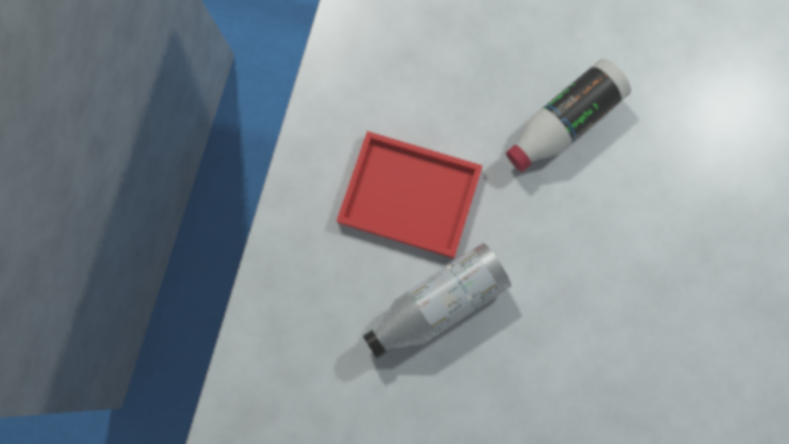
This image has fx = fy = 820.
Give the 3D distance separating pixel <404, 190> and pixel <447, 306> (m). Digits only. 0.154
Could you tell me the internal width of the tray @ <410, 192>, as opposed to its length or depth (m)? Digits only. 0.098
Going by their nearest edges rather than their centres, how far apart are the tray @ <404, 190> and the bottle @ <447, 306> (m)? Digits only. 0.007
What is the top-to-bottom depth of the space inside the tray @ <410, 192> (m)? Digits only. 0.011
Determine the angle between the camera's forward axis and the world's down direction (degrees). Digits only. 12
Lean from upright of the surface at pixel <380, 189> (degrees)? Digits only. 90
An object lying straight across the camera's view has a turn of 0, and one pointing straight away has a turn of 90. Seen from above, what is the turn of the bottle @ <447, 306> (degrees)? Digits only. 32
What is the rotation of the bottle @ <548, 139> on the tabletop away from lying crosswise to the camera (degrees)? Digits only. 40
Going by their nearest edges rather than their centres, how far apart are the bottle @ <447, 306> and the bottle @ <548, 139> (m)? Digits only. 0.095
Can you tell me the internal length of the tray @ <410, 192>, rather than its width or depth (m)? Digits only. 0.127
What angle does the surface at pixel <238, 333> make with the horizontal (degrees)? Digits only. 0
